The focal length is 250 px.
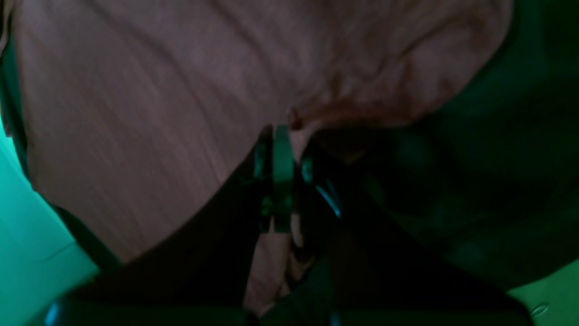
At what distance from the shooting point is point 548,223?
0.378ft

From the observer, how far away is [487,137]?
0.110 metres

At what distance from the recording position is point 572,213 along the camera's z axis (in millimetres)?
113

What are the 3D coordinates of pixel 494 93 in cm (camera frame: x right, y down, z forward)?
(8.8, -3.0, 10.5)

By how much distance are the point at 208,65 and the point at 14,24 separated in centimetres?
32.3

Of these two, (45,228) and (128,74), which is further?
(45,228)

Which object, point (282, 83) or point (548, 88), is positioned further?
point (282, 83)

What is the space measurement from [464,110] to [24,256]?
94.6cm

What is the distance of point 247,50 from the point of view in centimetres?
15.5

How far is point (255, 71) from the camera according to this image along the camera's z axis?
6.25 inches

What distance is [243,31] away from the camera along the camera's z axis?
0.494ft

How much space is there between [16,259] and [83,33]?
2.338 feet

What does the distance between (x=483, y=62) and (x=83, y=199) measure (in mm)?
600

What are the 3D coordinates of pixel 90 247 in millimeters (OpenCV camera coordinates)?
(-498, 210, 615)

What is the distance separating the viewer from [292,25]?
13.5cm

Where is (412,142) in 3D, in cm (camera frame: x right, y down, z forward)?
(6.1, -1.0, 12.3)

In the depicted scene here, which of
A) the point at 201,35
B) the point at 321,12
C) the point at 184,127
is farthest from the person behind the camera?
the point at 184,127

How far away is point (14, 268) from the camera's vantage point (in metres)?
0.597

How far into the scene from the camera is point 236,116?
184 millimetres

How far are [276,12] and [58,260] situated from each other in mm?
871

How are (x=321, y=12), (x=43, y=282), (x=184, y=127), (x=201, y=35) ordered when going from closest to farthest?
1. (x=321, y=12)
2. (x=201, y=35)
3. (x=184, y=127)
4. (x=43, y=282)

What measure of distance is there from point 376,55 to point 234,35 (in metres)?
0.089

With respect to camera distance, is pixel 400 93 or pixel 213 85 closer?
pixel 400 93
